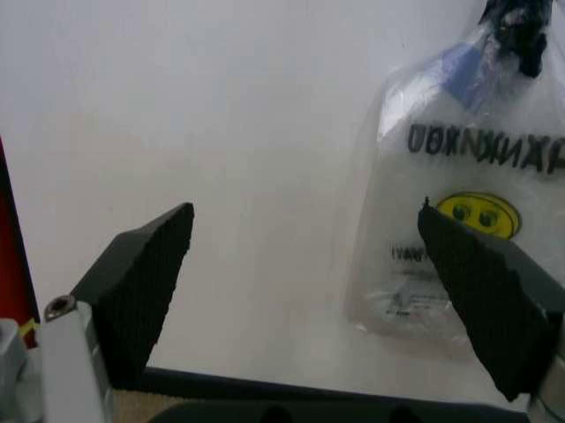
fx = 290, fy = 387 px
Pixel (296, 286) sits 20.9 inches from the camera.
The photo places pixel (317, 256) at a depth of 20.2 inches.
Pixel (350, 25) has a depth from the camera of 16.2 inches.
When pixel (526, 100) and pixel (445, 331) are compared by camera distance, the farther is pixel (445, 331).
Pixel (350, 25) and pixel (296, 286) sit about 13.2 inches from each other.
